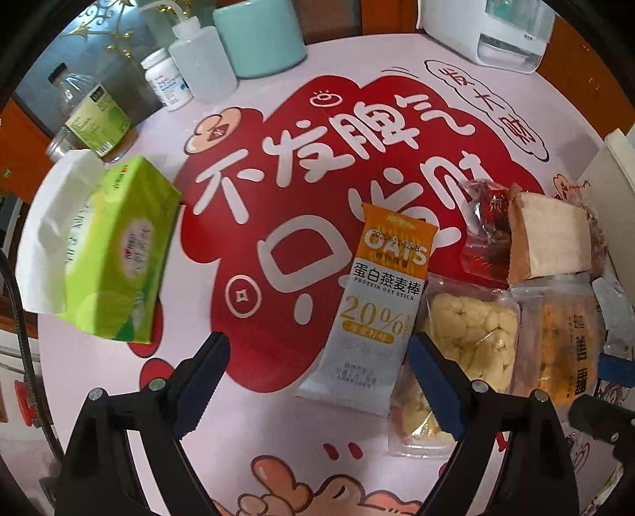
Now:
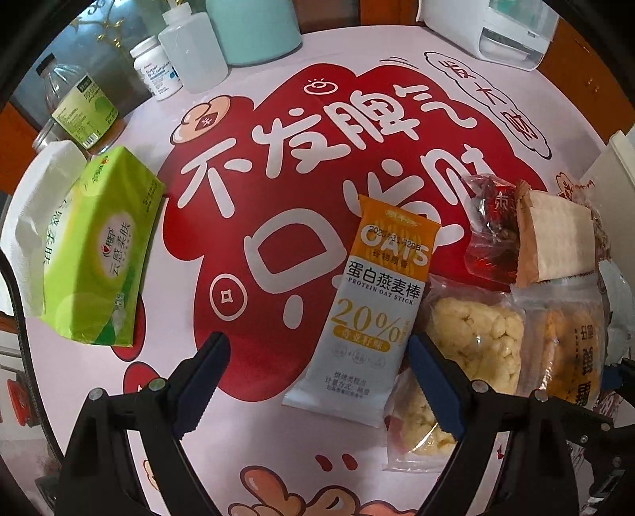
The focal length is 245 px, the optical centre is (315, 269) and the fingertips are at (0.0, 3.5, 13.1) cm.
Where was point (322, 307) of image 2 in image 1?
[330, 304]
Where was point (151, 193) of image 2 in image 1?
[169, 200]
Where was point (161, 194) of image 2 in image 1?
[178, 201]
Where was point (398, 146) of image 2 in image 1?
[399, 155]
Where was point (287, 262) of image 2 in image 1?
[297, 264]
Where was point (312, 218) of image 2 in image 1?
[320, 224]
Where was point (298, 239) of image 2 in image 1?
[307, 243]
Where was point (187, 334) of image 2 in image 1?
[203, 330]
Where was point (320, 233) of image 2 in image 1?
[327, 237]
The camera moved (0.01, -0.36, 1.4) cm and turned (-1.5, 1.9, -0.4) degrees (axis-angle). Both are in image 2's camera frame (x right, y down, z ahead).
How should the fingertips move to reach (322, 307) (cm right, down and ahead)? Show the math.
Same point in image 1: (330, 304)
Lens distortion: small
Without the rotation = (330, 304) rotated by (1.5, -1.9, 0.4) degrees = (322, 298)
Disparity in y = 298 − 307 = -9 px, too small to triangulate
Estimated depth ≈ 13.8 cm
Right of the camera = (x − centre x) × depth ÷ focal length = (322 − 315) × 13.8 ÷ 245 = 0.4 cm
Down from the camera = (y − centre y) × depth ÷ focal length = (307 − 269) × 13.8 ÷ 245 = 2.1 cm
From the fingertips = (right, down, depth) − fingertips = (0.4, 2.1, 13.8) − (0.0, 3.5, 13.1) = (0.4, -1.4, 0.7) cm
Between the fingers? maybe
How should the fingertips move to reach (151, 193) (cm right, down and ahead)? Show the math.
Same point in image 1: (169, 200)
Lens distortion: too large to triangulate
Estimated depth ≈ 15.2 cm
Right of the camera ≈ -12.8 cm
Down from the camera ≈ -5.9 cm
From the fingertips = (right, down, depth) − fingertips = (-12.8, -5.9, 15.2) − (0.0, 3.5, 13.1) = (-12.8, -9.4, 2.1) cm
Between the fingers? no
